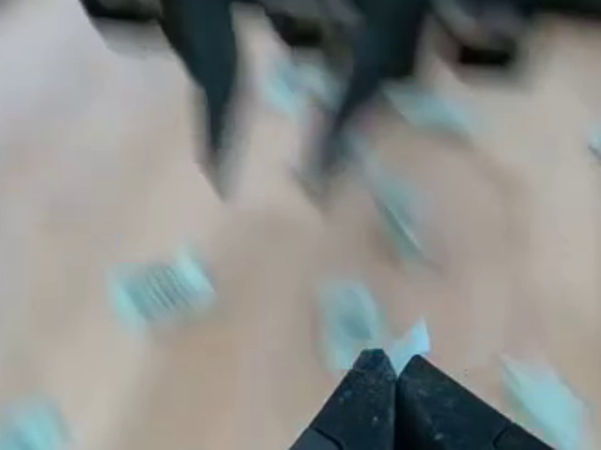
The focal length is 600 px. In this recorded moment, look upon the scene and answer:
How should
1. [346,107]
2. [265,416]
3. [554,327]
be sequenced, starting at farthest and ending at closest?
[554,327] → [265,416] → [346,107]

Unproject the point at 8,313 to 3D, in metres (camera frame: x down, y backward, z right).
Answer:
(0.048, -0.328, -0.159)

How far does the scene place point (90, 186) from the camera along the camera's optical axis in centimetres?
39.4

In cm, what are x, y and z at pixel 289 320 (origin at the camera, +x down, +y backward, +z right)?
(5.2, -31.8, -0.5)

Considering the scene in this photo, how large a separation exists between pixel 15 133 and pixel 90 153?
0.063 m

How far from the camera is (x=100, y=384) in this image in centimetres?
29.5

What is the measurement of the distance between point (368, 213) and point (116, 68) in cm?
25.0

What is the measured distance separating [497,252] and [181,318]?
0.605 ft

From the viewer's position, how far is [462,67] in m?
0.247

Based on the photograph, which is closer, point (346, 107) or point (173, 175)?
point (346, 107)

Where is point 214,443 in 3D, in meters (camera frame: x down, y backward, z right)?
(0.102, -0.272, -0.040)

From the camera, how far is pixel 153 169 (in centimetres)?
40.4

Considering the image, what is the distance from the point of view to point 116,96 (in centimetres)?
46.2

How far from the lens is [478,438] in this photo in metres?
0.069

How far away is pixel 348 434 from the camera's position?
71mm

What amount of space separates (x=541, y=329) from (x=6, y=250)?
12.14 inches

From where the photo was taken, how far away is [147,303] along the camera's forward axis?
0.328 meters

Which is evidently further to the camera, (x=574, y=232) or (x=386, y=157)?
(x=386, y=157)

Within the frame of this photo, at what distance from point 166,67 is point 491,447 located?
1.519 ft

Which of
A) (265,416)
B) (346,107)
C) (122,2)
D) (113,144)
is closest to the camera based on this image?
(346,107)

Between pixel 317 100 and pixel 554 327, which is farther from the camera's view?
pixel 317 100

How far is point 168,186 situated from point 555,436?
27.0 cm

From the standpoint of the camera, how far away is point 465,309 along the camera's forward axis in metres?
0.318
